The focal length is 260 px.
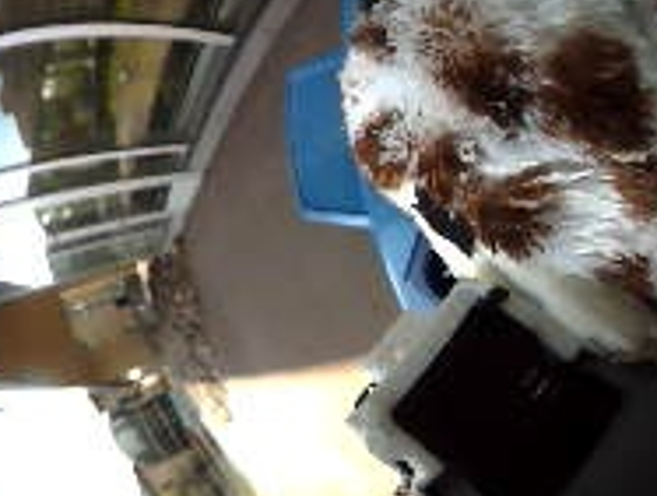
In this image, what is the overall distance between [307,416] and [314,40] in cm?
289.6

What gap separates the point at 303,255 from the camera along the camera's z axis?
1.646m

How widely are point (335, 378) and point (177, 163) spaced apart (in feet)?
7.460

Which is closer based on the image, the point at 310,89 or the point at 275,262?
the point at 310,89

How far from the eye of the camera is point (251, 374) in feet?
10.045

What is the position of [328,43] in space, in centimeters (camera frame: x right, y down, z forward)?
(-0.8, -95.6, 104.6)

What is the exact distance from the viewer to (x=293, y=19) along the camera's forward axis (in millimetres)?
1138

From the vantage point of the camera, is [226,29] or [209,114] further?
[209,114]

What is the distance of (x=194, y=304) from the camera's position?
399.4 cm

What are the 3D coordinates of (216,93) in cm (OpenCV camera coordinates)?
(-76.0, -100.7, 152.1)

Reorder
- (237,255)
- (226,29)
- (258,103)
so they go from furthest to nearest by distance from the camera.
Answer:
(237,255) → (258,103) → (226,29)

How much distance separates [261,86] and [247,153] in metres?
0.490

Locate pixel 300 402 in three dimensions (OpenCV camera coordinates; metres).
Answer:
(-0.268, 1.449, 2.329)

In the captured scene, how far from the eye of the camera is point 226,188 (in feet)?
7.164

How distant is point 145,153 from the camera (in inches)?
72.08

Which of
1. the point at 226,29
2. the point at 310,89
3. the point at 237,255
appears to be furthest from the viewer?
the point at 237,255

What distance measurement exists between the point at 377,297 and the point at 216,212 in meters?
1.872

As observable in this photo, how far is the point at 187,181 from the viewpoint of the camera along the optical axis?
2.438 meters

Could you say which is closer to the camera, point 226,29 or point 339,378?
point 226,29

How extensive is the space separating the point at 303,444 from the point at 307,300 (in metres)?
2.079

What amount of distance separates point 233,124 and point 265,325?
1.701m

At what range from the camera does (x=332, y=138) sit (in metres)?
0.676

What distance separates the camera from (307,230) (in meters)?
1.558
